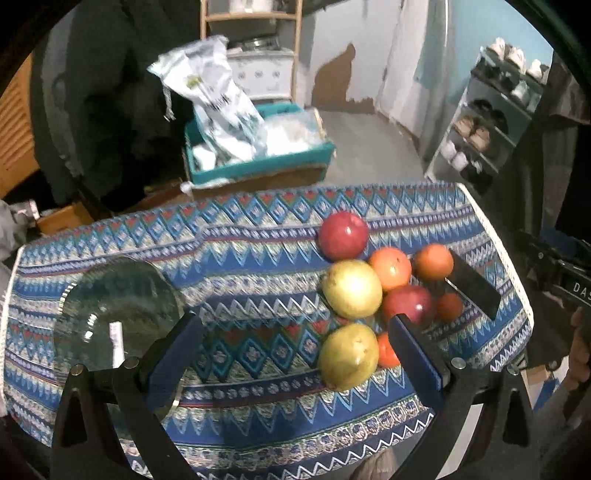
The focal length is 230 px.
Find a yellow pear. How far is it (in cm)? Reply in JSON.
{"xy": [351, 288], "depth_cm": 24.3}
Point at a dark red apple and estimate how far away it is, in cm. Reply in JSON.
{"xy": [408, 304], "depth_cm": 23.7}
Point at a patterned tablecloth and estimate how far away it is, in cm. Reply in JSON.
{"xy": [258, 258], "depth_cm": 30.1}
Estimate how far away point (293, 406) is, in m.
0.200
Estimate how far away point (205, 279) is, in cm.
26.1
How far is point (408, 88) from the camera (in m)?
1.201
